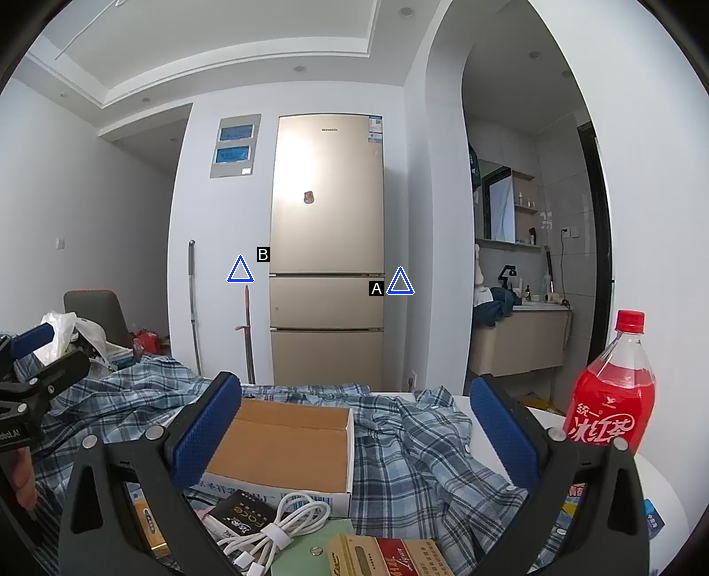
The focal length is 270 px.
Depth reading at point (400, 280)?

~178 centimetres

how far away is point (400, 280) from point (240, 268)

~106 centimetres

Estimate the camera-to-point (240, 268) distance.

~168 centimetres

